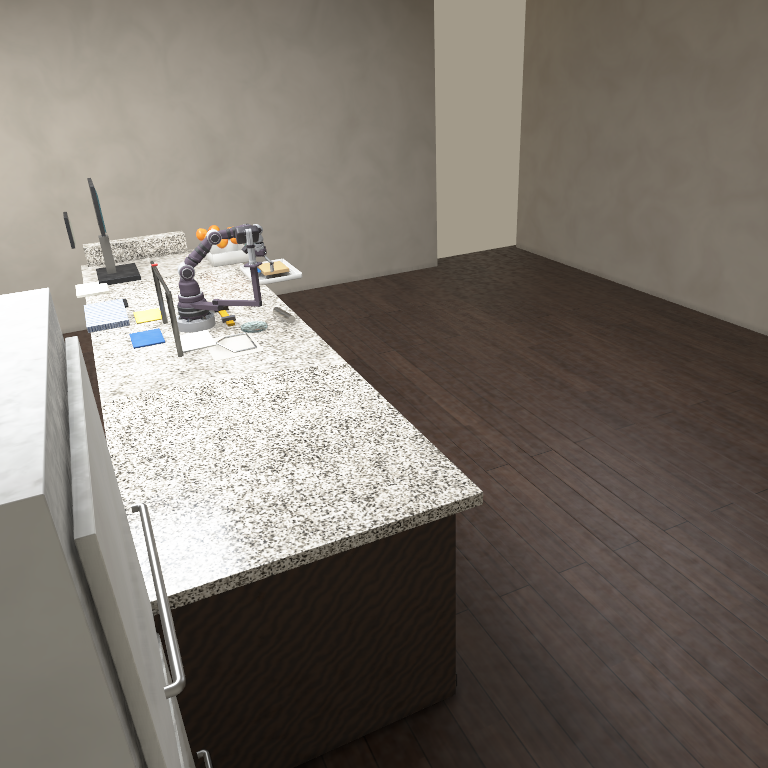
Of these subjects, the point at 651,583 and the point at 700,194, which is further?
the point at 700,194

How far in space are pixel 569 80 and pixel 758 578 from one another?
15.859ft

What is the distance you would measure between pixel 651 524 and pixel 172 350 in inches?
86.08

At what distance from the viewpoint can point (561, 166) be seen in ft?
20.424

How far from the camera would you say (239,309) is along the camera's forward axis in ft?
10.230

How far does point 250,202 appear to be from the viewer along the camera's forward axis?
5636mm

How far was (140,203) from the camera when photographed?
207.61 inches

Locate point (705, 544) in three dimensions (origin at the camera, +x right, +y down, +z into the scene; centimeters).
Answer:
(134.4, 67.1, 272.6)

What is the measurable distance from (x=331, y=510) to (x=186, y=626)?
442 millimetres

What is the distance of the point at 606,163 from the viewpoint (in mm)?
5691

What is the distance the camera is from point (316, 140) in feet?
18.603

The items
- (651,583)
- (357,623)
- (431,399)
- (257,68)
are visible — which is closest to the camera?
(357,623)

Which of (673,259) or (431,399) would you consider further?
(673,259)

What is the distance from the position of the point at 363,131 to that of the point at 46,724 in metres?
5.785

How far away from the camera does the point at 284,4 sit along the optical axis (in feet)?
16.933

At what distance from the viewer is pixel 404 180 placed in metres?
6.156

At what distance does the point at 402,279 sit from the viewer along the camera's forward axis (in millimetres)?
6307

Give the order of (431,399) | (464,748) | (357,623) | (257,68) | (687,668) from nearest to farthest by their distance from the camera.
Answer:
(357,623), (464,748), (687,668), (431,399), (257,68)

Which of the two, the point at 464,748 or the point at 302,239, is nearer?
the point at 464,748

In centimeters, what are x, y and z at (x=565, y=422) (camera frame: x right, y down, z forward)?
(102.7, 21.8, 369.1)

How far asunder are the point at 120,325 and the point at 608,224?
445.4 cm

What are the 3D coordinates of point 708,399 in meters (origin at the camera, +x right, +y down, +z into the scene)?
(1.917, 0.092, 3.852)

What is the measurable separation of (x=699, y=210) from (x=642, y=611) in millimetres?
3612
